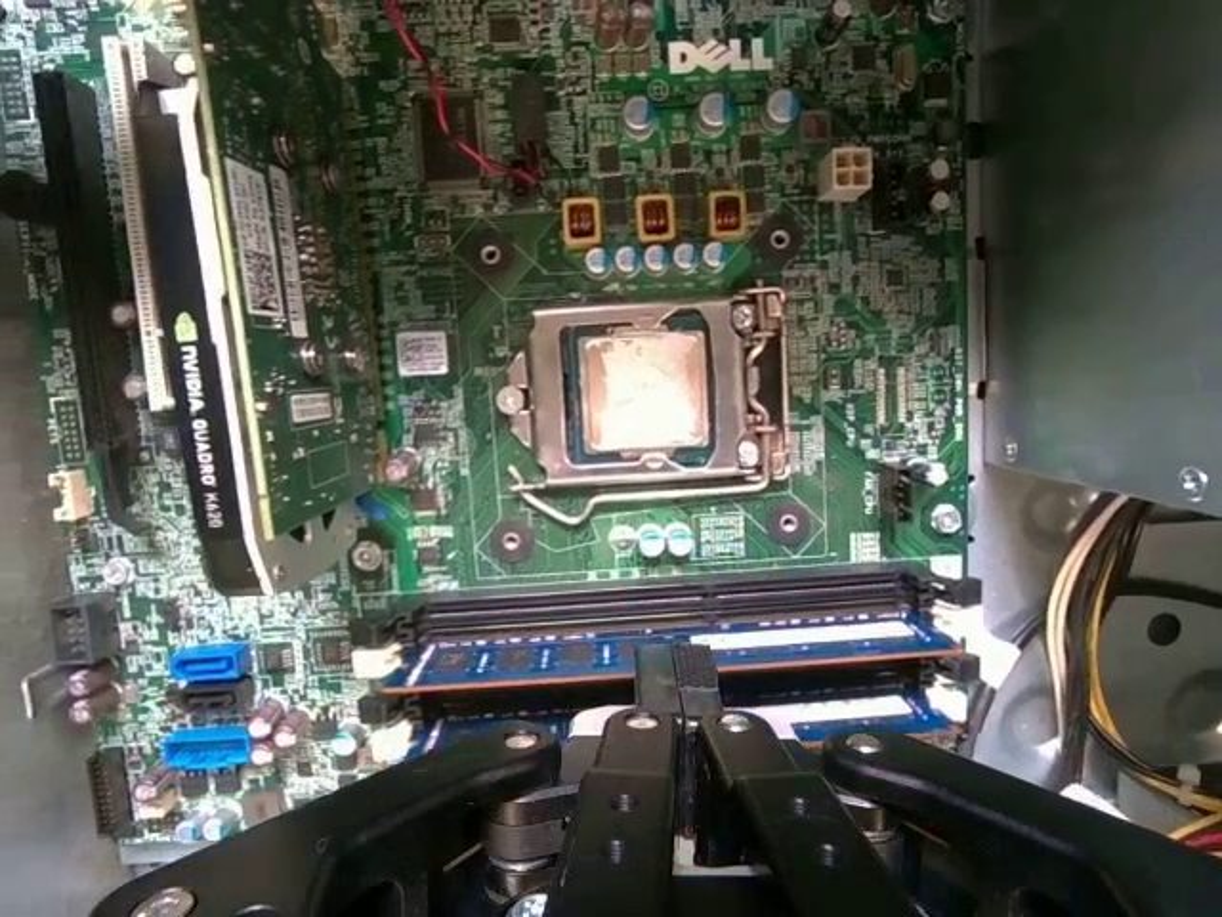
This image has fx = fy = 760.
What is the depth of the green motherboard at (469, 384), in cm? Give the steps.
Physical size: about 24.4 cm
Edges: (46, 387), (964, 381)
Apparent size = sqrt((964 - 46)^2 + (387 - 381)^2) = 918 px
Distance from the camera = focal length * physical size / apparent size = 760 * 24.4 / 918 = 20.2 cm
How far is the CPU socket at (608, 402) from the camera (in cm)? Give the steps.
Physical size: about 7.5 cm
Edges: (501, 412), (785, 387)
Apparent size = sqrt((785 - 501)^2 + (412 - 387)^2) = 285 px
Distance from the camera = focal length * physical size / apparent size = 760 * 7.5 / 285 = 20.0 cm
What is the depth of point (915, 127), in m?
0.194
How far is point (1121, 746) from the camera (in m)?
0.209
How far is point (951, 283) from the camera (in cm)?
19.9
